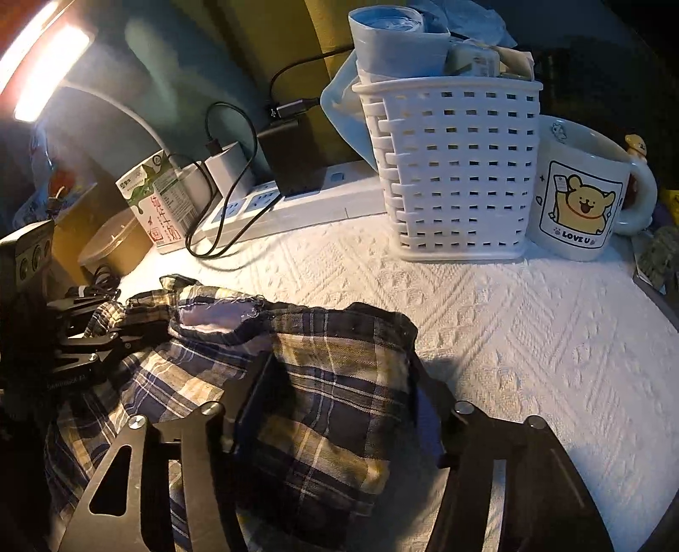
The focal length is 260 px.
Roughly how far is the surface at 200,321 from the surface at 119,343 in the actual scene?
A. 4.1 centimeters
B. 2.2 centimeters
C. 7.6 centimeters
C.
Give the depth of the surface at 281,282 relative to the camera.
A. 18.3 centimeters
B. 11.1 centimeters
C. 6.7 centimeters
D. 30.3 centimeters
A.
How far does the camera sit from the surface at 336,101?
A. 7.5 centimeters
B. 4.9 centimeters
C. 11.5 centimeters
C.
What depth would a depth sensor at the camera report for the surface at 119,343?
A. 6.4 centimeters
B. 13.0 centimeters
B.
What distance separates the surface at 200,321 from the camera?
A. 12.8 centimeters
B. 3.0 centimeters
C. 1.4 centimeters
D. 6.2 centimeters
A.
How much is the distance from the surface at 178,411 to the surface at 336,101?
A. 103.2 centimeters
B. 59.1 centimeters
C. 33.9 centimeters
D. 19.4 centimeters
D.
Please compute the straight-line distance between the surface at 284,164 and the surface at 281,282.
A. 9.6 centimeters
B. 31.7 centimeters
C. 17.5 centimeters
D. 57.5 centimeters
A.
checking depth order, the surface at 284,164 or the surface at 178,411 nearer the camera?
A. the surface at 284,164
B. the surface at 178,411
B.
